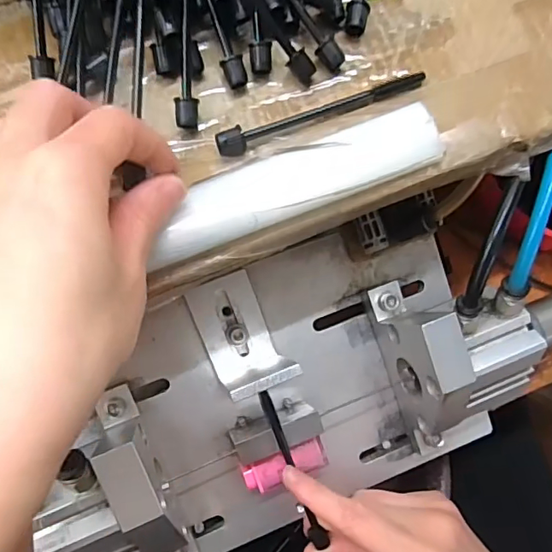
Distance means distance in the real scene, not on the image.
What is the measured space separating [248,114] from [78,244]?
0.12 m

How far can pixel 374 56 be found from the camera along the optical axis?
25.4 centimetres

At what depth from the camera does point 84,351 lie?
5.52 inches

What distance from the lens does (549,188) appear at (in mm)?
254

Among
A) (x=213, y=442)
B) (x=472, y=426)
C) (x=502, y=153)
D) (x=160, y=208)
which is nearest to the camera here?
(x=160, y=208)

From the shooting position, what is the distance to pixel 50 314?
5.33 inches

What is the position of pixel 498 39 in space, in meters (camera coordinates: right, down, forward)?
(0.106, -0.109, 0.260)

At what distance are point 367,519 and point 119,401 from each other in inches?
5.70

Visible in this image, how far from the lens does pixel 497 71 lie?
10.07 inches

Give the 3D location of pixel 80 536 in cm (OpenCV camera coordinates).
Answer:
(-8.8, 11.8, 21.5)

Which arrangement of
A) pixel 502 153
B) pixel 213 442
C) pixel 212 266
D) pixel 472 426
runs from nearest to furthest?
1. pixel 212 266
2. pixel 502 153
3. pixel 213 442
4. pixel 472 426

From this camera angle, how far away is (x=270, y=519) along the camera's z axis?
29.5 centimetres

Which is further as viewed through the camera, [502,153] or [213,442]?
[213,442]

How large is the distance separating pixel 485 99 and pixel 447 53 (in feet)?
0.10

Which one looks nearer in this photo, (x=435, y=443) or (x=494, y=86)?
(x=494, y=86)

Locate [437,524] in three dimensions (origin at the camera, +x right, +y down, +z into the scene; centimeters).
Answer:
(8.1, 12.4, 23.8)

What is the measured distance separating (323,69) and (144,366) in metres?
0.18

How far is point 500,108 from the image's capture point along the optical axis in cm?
24.9

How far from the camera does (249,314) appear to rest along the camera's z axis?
0.29 metres

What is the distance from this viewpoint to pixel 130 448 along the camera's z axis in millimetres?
218

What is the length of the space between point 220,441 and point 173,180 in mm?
160

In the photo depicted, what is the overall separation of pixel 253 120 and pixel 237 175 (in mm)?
34

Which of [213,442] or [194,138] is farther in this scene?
[213,442]
